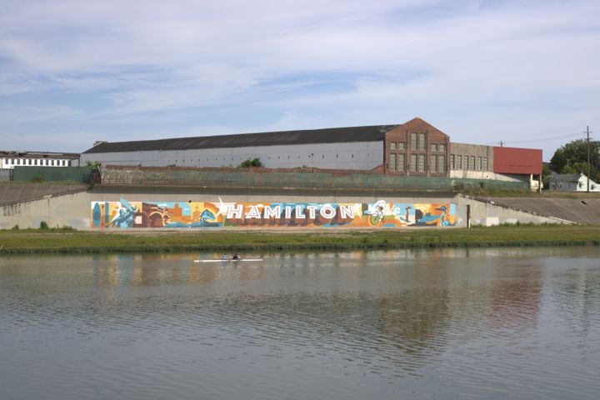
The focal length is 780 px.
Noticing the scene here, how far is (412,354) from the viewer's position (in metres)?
31.2

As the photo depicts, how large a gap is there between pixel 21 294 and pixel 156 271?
42.1 feet

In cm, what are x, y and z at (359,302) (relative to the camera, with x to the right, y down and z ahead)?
(334, 577, 4369)

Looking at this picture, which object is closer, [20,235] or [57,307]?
[57,307]

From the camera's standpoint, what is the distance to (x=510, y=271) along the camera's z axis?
59438 mm

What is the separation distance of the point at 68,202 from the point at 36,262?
20209 mm

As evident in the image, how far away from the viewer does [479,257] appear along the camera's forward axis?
69.4 metres

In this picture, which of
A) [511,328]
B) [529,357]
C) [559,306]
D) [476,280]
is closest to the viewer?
[529,357]

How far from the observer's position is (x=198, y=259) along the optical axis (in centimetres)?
6412

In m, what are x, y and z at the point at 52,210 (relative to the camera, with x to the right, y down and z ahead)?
(-24.77, 1.04, 77.81)

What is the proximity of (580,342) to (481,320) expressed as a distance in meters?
5.74

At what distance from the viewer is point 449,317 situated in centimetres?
3925

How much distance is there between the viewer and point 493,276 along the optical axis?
56.1 m

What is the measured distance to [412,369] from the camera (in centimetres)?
2902

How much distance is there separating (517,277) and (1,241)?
140 feet

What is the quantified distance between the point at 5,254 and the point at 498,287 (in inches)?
1541

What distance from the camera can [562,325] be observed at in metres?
37.8

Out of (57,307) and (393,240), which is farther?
(393,240)

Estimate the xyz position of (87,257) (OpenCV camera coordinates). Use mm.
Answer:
(-17549, 4705, 64188)

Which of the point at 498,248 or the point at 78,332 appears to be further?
the point at 498,248

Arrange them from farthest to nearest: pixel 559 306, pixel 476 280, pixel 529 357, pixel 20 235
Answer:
pixel 20 235, pixel 476 280, pixel 559 306, pixel 529 357

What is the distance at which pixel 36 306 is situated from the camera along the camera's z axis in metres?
41.4

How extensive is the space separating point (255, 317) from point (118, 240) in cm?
3570
